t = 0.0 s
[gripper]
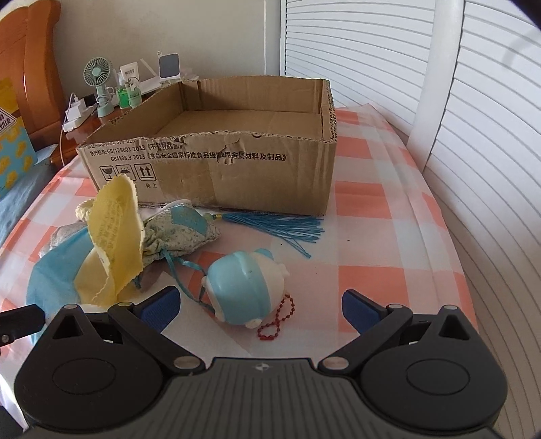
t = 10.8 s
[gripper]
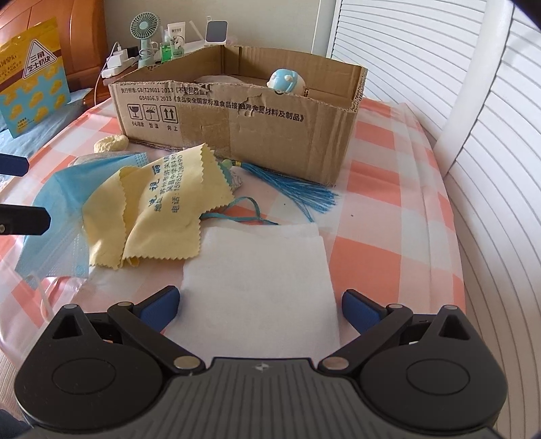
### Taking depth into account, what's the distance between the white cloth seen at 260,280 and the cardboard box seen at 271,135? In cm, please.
Roughly 12 cm.

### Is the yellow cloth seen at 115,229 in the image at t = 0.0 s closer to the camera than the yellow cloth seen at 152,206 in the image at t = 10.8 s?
Yes.

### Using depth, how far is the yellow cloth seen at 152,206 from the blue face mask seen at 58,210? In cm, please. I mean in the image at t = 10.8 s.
Roughly 8 cm.

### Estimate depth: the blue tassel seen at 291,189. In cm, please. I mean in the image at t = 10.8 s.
Roughly 22 cm.

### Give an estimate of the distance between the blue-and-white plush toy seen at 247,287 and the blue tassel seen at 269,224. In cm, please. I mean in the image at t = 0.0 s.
Roughly 9 cm.

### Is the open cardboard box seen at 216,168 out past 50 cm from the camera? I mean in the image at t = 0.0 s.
No.

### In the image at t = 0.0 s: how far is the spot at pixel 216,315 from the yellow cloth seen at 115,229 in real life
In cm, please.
Roughly 8 cm.

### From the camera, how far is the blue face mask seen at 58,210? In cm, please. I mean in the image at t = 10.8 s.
Roughly 15 cm.

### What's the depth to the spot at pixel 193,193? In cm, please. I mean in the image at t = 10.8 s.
Roughly 17 cm.

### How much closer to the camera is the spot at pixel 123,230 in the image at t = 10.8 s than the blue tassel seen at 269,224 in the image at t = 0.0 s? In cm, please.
5 cm.

